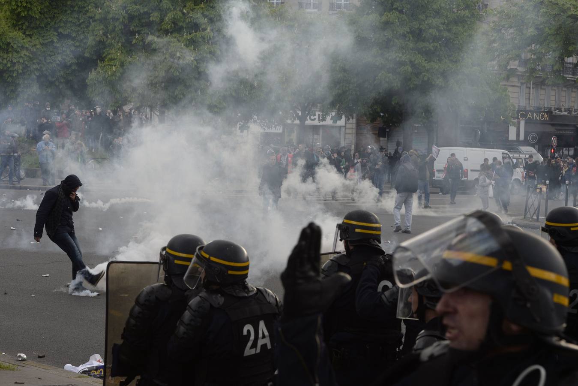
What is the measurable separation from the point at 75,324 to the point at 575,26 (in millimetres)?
12755

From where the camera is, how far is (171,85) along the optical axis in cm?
1806

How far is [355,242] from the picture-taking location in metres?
3.99

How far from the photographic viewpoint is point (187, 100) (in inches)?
692

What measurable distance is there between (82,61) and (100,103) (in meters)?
1.76

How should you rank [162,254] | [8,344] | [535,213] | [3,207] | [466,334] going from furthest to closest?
1. [535,213]
2. [3,207]
3. [8,344]
4. [162,254]
5. [466,334]

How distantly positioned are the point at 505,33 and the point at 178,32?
9.12m

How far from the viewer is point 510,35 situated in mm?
16953

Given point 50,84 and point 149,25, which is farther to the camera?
point 50,84

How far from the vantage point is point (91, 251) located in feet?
35.6

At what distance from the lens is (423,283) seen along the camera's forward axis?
313cm

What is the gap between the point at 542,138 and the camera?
45156mm

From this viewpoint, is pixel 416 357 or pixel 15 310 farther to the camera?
pixel 15 310

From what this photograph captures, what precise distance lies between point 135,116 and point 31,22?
7.07 m

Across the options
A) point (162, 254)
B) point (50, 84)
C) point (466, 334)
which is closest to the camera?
point (466, 334)

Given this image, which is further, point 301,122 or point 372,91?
point 301,122

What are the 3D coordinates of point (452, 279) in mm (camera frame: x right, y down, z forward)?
(386, 205, 1596)

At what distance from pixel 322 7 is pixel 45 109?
2202 cm

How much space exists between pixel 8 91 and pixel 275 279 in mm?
17656

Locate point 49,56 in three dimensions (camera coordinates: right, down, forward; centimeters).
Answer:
(-832, -473, 2344)

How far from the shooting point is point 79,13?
934 inches

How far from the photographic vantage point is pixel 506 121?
125ft

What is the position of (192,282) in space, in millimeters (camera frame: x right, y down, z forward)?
(-478, 441, 3332)
